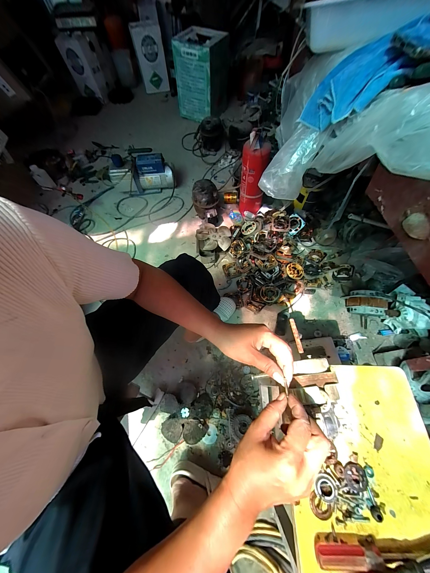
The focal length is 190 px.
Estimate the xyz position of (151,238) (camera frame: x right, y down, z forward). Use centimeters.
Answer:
(-36.0, -27.3, 111.0)

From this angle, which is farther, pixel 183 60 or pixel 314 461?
pixel 183 60

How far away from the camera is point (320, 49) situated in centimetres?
47.2

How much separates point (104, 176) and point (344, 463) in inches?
65.28

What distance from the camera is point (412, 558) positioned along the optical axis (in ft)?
0.86

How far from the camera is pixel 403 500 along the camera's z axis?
29.6 cm

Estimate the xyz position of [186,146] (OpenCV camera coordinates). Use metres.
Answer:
(-0.223, -1.103, 1.533)

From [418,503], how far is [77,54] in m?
2.76

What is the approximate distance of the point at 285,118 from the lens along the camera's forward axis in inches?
25.64

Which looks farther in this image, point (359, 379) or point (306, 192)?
point (306, 192)

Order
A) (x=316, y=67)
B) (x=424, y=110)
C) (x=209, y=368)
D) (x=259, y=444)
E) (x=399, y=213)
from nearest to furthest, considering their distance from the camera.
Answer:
(x=259, y=444), (x=424, y=110), (x=399, y=213), (x=316, y=67), (x=209, y=368)

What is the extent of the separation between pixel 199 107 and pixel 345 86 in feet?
5.02

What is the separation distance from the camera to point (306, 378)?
0.31 metres

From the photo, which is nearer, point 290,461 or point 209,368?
point 290,461

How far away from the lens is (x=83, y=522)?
0.29 metres

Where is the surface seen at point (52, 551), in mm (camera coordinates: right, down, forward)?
(-224, 365, 268)

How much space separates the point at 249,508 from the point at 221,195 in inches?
51.75

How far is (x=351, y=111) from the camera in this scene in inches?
15.92

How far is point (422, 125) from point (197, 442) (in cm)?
94.0

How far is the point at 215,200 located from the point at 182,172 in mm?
595

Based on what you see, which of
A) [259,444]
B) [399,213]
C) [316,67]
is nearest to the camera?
[259,444]

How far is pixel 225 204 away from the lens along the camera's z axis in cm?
120.8

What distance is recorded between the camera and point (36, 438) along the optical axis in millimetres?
201
